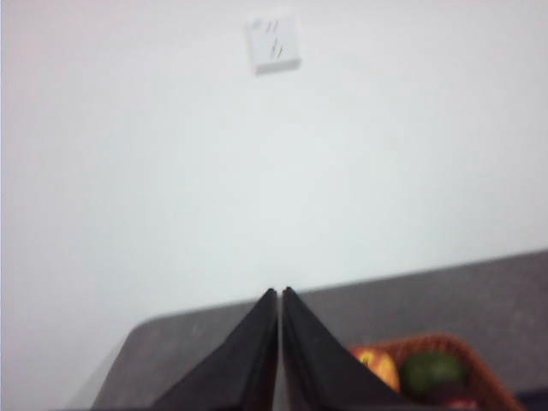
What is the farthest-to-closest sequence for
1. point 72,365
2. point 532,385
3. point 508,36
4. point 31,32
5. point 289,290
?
point 72,365 → point 508,36 → point 31,32 → point 532,385 → point 289,290

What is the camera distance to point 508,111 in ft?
2.53

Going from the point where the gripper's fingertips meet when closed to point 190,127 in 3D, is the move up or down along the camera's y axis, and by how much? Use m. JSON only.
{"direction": "up", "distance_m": 0.172}

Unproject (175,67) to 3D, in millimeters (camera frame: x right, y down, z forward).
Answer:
(-182, -240, 674)

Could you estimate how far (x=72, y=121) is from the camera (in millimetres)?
679

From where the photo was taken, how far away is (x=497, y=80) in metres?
0.75

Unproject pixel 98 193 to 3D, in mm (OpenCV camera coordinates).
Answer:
(-335, -22, 718)

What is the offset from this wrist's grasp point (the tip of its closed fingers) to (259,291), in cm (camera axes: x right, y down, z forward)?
(-4.6, 14.8, 68.5)

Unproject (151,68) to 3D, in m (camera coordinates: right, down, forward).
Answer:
(-0.222, -0.236, 0.670)

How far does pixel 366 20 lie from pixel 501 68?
281 millimetres

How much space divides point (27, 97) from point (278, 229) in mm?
497

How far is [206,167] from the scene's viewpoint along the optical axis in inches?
28.56

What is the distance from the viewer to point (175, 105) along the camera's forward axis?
69.1 centimetres

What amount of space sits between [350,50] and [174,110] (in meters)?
0.33

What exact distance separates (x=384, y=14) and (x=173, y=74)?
0.39 metres

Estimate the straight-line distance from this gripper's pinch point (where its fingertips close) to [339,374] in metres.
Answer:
0.05

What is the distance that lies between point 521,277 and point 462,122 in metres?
0.32

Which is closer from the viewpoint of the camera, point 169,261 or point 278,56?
point 278,56

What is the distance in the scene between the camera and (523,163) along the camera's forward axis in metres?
0.81

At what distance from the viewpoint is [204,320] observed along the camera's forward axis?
0.77 meters

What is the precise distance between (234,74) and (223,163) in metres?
0.16

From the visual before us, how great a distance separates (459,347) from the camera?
0.51 m

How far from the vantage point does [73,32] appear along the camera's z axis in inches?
25.33

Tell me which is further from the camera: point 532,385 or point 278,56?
point 278,56

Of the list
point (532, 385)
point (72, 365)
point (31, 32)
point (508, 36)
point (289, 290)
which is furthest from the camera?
point (72, 365)

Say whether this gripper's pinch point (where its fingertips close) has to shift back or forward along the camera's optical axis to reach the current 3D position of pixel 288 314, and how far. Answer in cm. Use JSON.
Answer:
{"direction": "back", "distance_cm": 2.1}

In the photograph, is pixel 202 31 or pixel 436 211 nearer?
pixel 202 31
